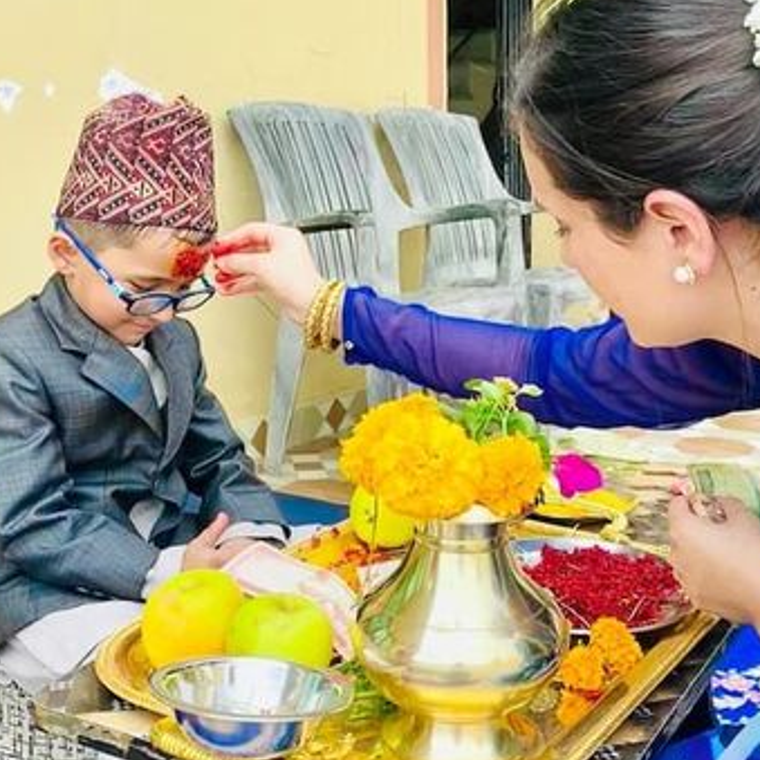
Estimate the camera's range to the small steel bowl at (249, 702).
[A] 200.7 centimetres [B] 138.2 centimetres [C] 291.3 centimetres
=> B
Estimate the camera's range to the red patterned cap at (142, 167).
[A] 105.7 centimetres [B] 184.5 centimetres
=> B
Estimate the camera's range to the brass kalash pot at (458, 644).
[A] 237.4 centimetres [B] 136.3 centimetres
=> B
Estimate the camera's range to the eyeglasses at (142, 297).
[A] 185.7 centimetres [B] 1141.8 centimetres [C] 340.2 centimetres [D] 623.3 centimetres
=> A
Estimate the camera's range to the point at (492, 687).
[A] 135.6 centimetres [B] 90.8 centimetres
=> A
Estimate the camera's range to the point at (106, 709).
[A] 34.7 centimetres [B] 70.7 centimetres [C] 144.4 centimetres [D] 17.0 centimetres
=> C
